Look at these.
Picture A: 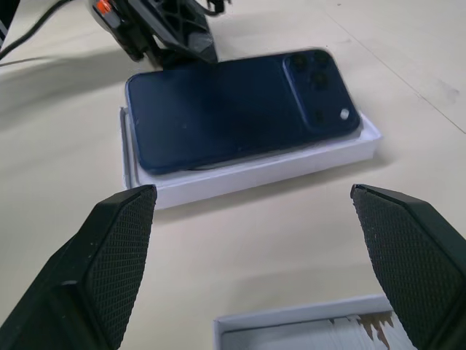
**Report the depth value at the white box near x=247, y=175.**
It's about 19 cm away.

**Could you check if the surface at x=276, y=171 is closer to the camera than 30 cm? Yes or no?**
yes

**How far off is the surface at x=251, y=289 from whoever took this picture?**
Approximately 16 cm.

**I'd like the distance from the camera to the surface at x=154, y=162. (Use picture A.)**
It's 19 cm away.

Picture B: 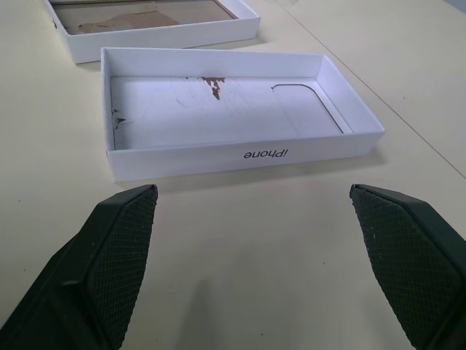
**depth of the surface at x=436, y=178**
Looks like 22 cm.

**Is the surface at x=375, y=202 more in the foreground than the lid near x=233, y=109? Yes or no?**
yes

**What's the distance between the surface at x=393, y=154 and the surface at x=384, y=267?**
Around 18 cm, point to point.

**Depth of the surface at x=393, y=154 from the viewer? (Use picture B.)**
The camera is 23 cm from the surface at x=393, y=154.

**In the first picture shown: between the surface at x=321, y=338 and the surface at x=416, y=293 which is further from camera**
Probably the surface at x=321, y=338.

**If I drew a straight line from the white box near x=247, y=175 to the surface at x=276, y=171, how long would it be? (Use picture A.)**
About 2 cm apart.

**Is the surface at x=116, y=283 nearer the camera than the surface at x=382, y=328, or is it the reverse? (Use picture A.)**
Pretty sure it's the surface at x=116, y=283.

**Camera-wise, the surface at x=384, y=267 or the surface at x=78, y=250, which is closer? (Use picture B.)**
The surface at x=78, y=250.

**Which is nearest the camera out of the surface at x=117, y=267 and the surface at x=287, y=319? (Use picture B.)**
The surface at x=117, y=267 is closer.

